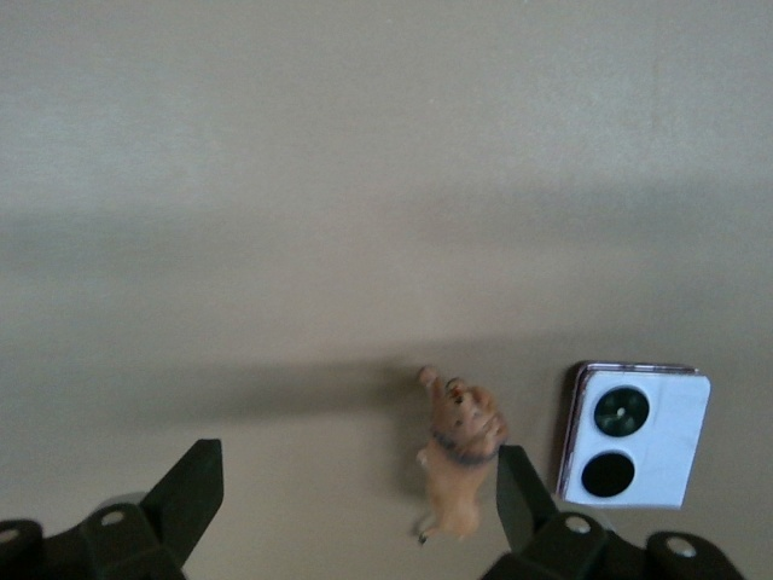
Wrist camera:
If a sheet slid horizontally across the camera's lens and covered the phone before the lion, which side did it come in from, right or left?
right
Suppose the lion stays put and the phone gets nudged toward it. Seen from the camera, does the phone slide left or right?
left
